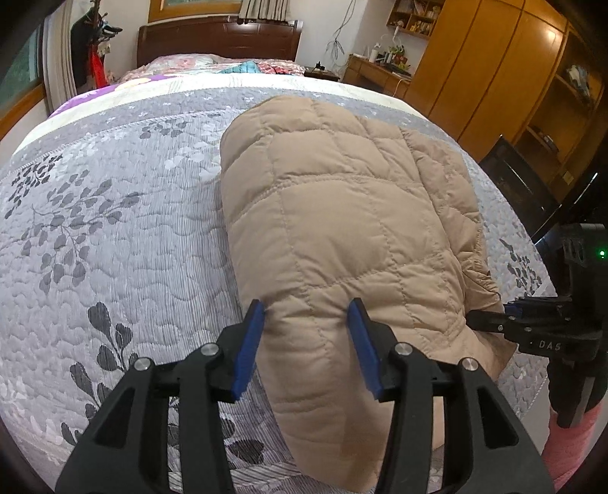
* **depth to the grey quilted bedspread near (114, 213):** 18.5 cm
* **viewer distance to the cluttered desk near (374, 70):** 188.5 cm
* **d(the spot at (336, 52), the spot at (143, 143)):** 297.9 cm
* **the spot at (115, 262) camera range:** 15.9 cm
